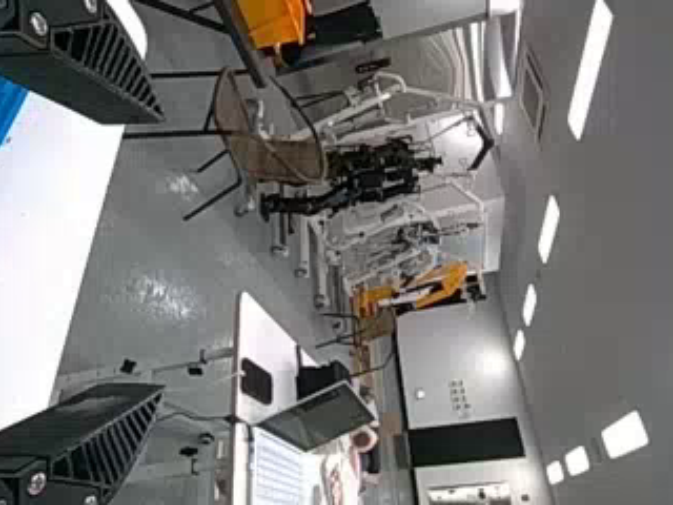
Seen from the camera, which is farther off, the spot at 209,249 or the spot at 615,36? The spot at 615,36
Seen from the camera, which is farther off, the spot at 394,156 or the spot at 184,283? The spot at 394,156
Seen from the camera, which is farther off, the spot at 192,43 or the spot at 80,362? The spot at 192,43
The spot at 348,436 is less than 3 feet from camera, true? No
